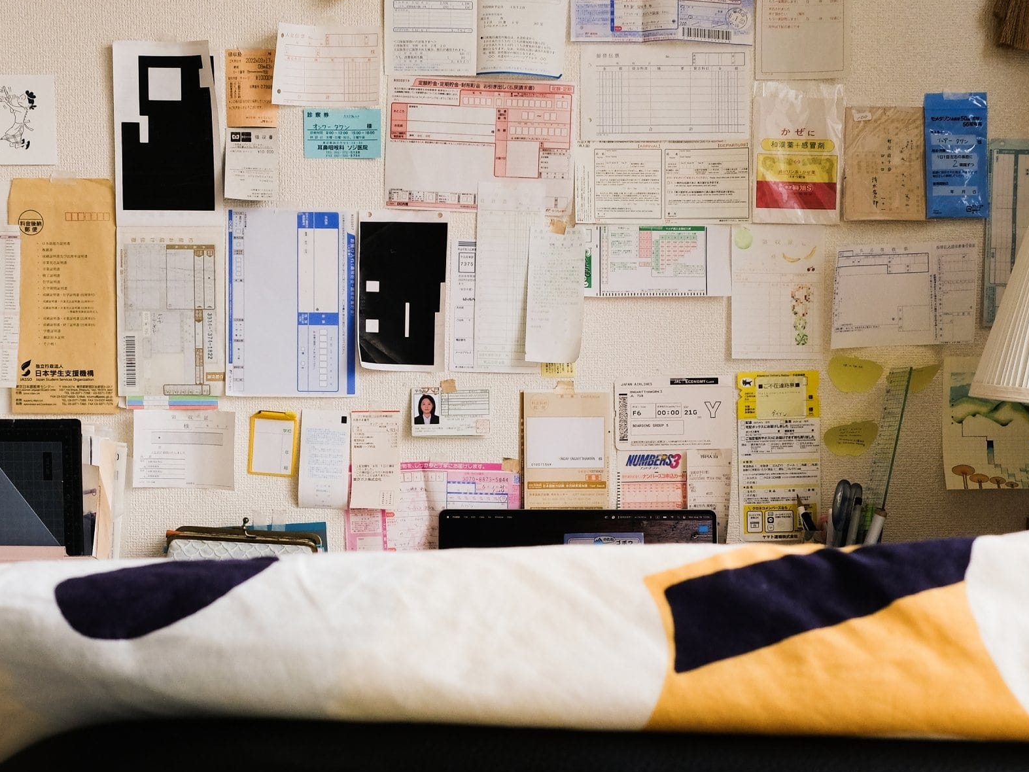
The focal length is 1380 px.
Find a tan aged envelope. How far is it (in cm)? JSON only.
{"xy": [65, 297], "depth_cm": 143.9}
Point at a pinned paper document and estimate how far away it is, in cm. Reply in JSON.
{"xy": [476, 140], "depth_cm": 144.5}
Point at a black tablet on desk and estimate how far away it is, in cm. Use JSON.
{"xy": [573, 527], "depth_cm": 142.1}
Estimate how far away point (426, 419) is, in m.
1.448
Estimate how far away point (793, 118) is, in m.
1.455
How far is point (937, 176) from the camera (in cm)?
145.7
